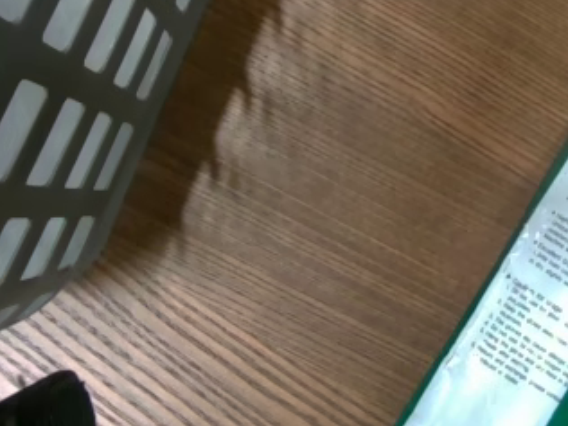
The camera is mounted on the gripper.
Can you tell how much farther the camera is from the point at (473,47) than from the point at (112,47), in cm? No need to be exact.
7 centimetres
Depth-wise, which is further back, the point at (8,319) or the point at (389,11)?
the point at (389,11)
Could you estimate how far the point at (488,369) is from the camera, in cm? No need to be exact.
23 centimetres
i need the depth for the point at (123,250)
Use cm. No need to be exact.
28 centimetres
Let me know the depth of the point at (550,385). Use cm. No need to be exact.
23 centimetres
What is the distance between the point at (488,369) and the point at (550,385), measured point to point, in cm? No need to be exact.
3 centimetres
